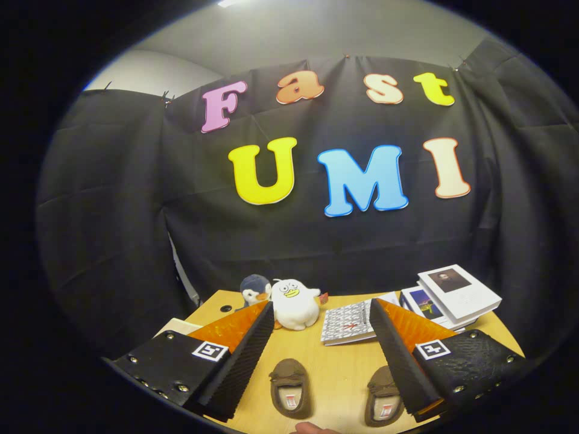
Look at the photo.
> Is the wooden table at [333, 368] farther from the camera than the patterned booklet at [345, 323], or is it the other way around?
My answer is the patterned booklet.
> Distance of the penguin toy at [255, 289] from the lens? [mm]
575 millimetres, roughly.
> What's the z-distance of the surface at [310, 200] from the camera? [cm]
82.7 centimetres or so.
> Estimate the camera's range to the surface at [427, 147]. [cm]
Maybe 63.4 centimetres.
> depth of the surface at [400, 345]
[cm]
Looks like 6.7 centimetres.
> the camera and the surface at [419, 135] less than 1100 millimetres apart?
yes
